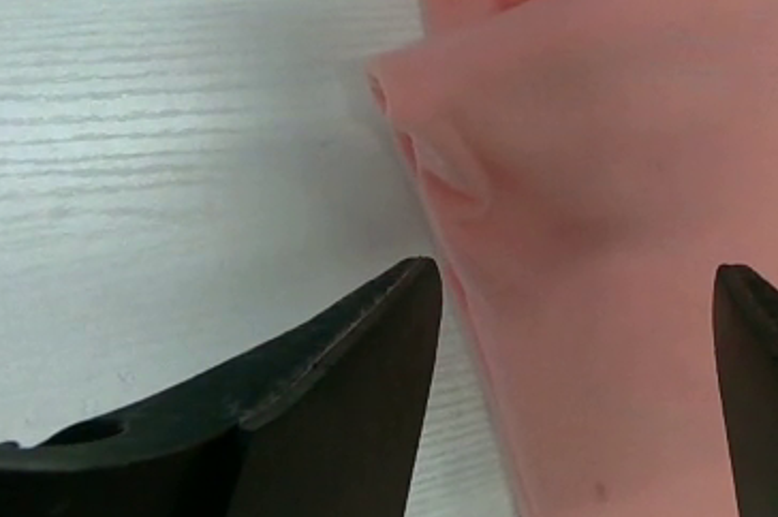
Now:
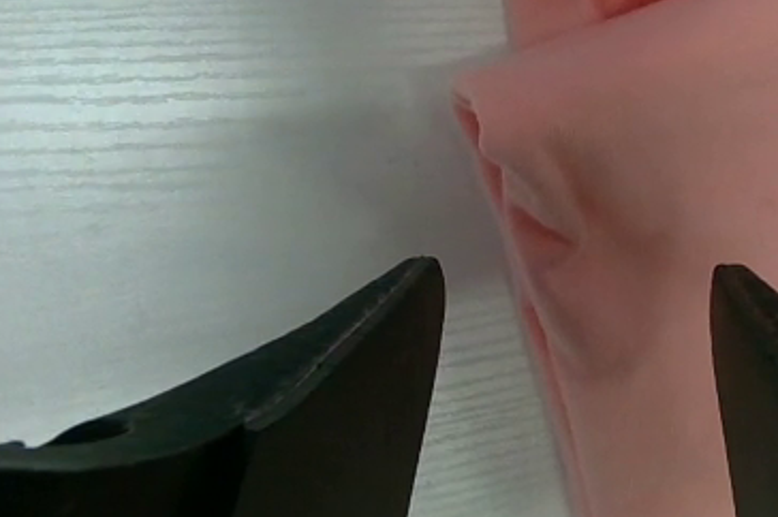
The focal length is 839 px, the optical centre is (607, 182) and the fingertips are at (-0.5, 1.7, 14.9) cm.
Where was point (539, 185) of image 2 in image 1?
[448, 153]
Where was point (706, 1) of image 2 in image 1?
out of view
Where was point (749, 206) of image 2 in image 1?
[640, 167]
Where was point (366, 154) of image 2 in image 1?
[300, 137]
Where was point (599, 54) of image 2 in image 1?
[492, 37]
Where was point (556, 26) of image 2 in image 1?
[462, 18]
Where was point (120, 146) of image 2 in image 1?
[81, 137]
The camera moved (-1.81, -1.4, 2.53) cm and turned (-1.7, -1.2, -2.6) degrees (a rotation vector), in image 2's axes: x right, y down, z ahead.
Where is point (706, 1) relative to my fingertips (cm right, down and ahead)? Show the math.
In image 1: out of view, so can't triangulate
Depth by eye ≈ 16.2 cm
Right of the camera = (x − centre x) × depth ÷ focal length = (706 − 607) × 16.2 ÷ 839 = 1.9 cm
Down from the camera = (y − centre y) × depth ÷ focal length = (1 − 182) × 16.2 ÷ 839 = -3.5 cm
Offset = (right, down, depth) − fingertips = (1.9, -3.5, 16.2) − (-0.5, 1.7, 14.9) = (2.4, -5.2, 1.3) cm
Would the fingertips close on that exact spot? no
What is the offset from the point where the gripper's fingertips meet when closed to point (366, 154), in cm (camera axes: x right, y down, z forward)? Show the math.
In image 1: (300, 137)
Lens distortion: small
Without the rotation = (300, 137) rotated by (1.7, 1.2, 2.6) degrees = (322, 99)
Parallax in y = 99 − 154 = -55 px
Pixels from centre = 99 − 182 = -83 px
Depth = (focal length × move down − pixels from centre × move ahead) ÷ parallax = (839 × (-1.4) − (-83) × 2.53) ÷ (-55) = (-1174.6 − (-209.99)) ÷ (-55) = -964.61 ÷ (-55) = 17.5 cm
Right of the camera = (x − centre x) × depth ÷ focal length = (366 − 607) × 17.5 ÷ 839 = -5.0 cm
Down from the camera = (y − centre y) × depth ÷ focal length = (154 − 182) × 17.5 ÷ 839 = -0.6 cm
Offset = (right, down, depth) − fingertips = (-5.0, -0.6, 17.5) − (-0.5, 1.7, 14.9) = (-4.5, -2.3, 2.6) cm
Would the fingertips close on that exact spot? no
